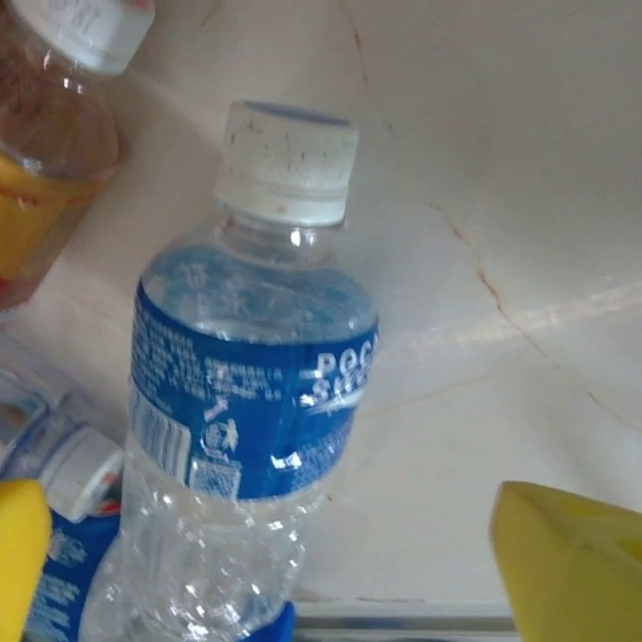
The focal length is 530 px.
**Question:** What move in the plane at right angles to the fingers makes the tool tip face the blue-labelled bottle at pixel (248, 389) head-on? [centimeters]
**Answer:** Left 0.5 cm, then up 0.8 cm.

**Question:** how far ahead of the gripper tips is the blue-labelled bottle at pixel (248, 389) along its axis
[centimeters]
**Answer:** 2.6 cm.

